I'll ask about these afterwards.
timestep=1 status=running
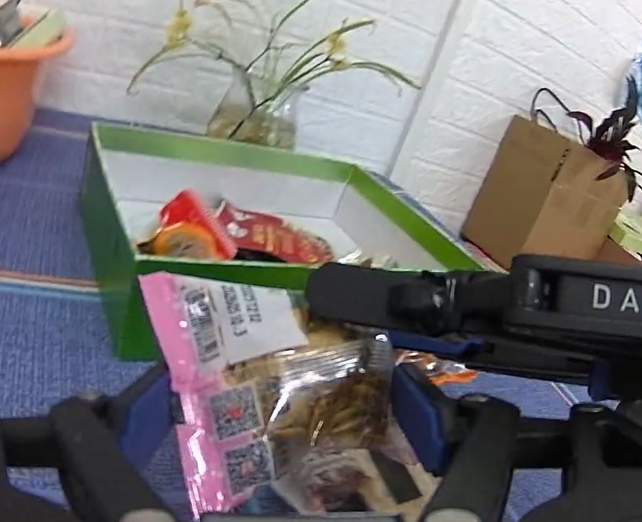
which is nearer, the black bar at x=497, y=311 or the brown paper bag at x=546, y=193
the black bar
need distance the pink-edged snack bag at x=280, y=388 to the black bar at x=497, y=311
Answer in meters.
0.064 m
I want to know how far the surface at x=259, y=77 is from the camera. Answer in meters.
0.574 m
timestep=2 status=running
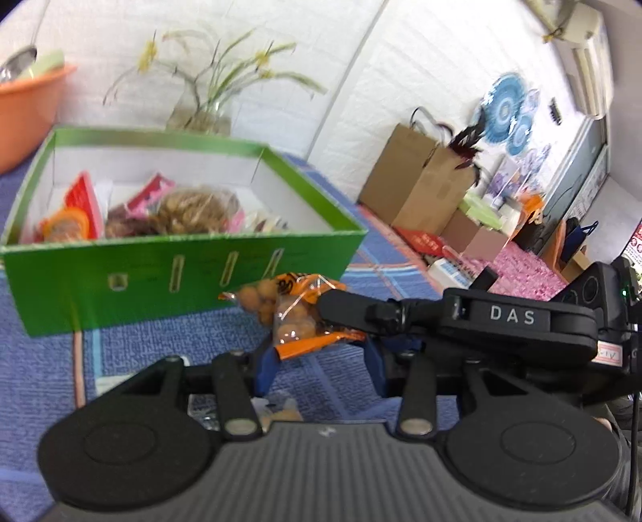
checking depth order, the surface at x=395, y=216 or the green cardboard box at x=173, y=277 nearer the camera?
the green cardboard box at x=173, y=277
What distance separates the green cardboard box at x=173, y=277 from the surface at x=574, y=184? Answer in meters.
2.780 m
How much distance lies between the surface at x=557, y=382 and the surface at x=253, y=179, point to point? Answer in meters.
0.398 m
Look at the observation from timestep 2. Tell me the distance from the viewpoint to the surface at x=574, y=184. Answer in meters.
1.817 m
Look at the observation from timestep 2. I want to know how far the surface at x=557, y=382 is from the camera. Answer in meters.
0.114 m
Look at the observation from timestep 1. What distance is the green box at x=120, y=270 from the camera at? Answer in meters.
0.269 m
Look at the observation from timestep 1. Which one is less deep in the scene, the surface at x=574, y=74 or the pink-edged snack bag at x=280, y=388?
the pink-edged snack bag at x=280, y=388
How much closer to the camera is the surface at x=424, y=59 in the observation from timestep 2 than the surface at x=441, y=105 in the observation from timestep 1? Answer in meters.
0.212 m
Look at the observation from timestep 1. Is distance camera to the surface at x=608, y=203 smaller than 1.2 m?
yes
